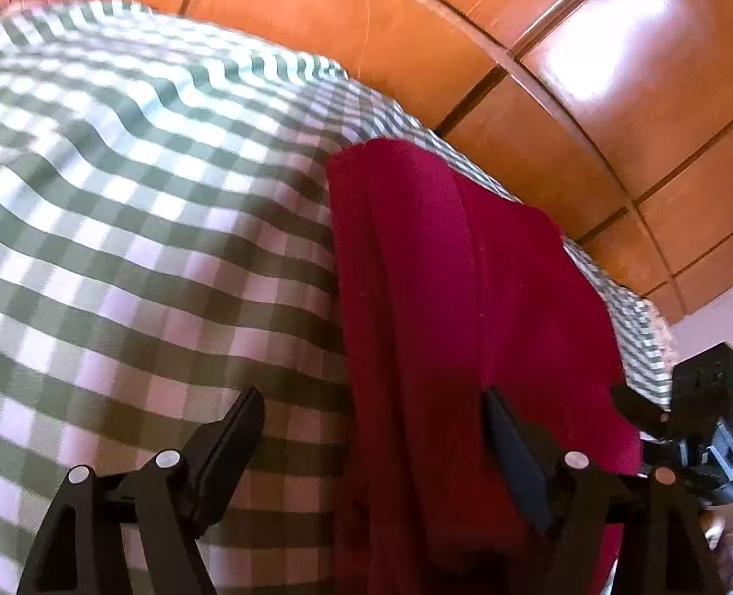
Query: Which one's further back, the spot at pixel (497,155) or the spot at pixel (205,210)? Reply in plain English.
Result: The spot at pixel (497,155), I'd say.
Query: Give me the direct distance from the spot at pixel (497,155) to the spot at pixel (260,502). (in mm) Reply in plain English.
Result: approx 512 millimetres
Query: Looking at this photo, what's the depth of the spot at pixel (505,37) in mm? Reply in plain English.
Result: 305 millimetres.
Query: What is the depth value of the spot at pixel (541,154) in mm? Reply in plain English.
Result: 443 millimetres from the camera.
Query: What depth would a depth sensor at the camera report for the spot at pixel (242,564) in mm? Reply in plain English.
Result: Maybe 83 millimetres.
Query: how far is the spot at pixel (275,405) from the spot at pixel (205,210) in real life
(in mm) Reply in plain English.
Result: Around 100 millimetres.
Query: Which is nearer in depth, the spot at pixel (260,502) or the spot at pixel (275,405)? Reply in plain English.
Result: Looks like the spot at pixel (260,502).
